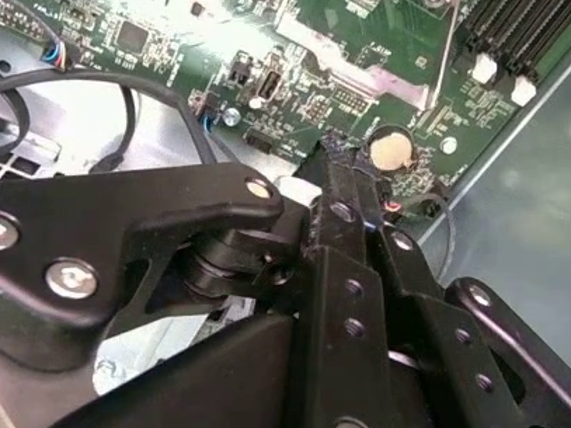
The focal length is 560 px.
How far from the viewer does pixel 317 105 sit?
0.812 feet

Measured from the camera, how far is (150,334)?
0.22m

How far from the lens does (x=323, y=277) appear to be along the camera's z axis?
0.09 m

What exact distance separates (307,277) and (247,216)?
0.80 inches

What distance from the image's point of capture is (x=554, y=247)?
0.647 feet

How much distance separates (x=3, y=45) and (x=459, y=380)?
24.4 centimetres

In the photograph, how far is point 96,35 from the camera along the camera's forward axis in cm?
23.1

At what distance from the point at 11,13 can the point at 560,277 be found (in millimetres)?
233

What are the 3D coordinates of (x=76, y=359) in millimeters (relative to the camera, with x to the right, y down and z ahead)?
(-26, 18, 69)

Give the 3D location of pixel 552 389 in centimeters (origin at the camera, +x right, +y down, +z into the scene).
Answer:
(4.9, 3.2, 10.0)

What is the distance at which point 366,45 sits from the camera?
0.23 m

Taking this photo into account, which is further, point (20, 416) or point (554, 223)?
point (554, 223)

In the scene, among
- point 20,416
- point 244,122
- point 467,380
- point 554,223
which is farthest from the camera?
point 244,122

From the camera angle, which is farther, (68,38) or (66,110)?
(66,110)

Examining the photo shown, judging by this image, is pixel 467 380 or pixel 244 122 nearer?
pixel 467 380

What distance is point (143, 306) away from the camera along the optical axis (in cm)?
9.9

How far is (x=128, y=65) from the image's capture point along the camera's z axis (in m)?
0.24

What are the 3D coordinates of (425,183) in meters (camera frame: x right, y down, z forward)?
(0.069, -0.015, 0.270)

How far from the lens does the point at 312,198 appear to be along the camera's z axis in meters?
0.14

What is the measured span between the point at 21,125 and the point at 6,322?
0.653ft

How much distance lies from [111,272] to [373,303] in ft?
0.14

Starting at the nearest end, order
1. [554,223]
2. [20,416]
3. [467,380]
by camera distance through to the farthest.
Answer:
[20,416] < [467,380] < [554,223]

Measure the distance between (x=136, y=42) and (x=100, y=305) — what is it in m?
0.19
